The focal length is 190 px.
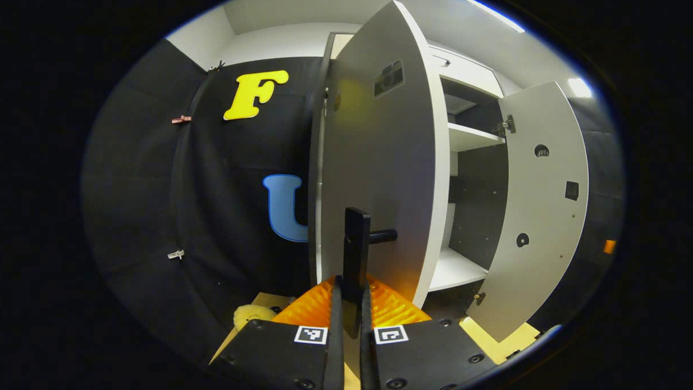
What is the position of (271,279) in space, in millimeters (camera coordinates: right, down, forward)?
(-203, 258, 414)

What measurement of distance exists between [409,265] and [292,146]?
373 mm

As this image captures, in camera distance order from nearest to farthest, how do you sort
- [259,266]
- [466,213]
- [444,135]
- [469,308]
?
1. [444,135]
2. [469,308]
3. [466,213]
4. [259,266]

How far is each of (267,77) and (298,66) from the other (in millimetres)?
90

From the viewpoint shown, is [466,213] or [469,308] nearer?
[469,308]

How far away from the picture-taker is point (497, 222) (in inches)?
8.69

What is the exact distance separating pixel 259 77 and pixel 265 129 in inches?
7.47

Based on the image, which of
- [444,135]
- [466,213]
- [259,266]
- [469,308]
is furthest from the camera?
[259,266]

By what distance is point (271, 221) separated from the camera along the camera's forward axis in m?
0.398

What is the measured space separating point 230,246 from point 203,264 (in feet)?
0.437

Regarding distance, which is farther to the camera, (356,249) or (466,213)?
(466,213)

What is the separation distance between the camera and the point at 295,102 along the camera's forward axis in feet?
1.242

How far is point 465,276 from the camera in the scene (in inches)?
8.59

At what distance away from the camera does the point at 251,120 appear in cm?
36.2

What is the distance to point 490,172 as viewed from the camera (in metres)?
0.247

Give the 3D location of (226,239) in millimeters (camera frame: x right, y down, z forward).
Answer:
(-307, 128, 381)

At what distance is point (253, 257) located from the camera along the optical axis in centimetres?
39.9

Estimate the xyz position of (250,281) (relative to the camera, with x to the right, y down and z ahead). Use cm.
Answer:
(-27.0, 27.4, 40.4)

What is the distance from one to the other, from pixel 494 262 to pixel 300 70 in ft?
2.121

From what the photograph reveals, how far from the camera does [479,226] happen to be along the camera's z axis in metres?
0.272

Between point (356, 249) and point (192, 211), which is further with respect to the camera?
point (192, 211)

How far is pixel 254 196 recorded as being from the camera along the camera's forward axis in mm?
384
